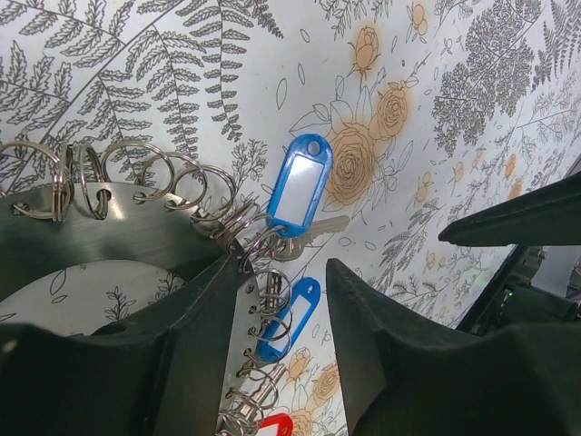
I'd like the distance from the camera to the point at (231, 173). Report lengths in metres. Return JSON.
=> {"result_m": 0.146}
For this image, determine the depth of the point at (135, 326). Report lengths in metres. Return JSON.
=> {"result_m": 0.075}
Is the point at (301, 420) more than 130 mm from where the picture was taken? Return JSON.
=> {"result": true}
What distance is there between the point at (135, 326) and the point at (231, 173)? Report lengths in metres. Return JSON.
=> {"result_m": 0.083}
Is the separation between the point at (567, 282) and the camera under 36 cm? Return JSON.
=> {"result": false}
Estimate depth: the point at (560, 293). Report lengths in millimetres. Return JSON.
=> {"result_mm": 578}
